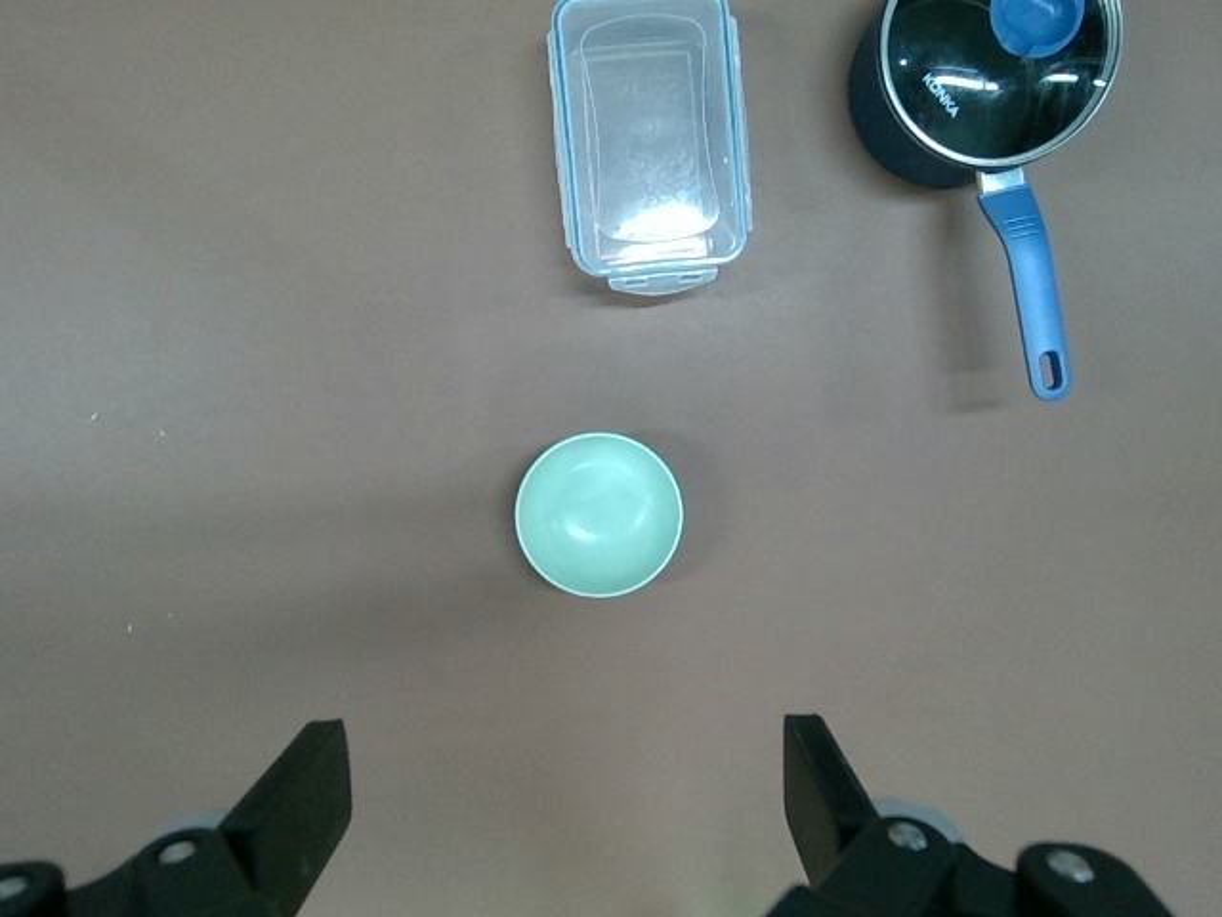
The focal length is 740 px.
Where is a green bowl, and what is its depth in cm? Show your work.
Location: (598, 514)
Edges: (514, 514), (684, 514)
Apparent size = 684 − 514 = 170 px
Real size ≈ 14.1 cm
Distance from the camera = focal length × real size ÷ apparent size = 740 × 14.1 ÷ 170 = 61.4 cm
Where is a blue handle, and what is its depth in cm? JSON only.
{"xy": [1032, 279], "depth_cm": 53.2}
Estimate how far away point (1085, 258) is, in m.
0.61
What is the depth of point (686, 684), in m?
0.66
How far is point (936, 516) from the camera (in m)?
0.64
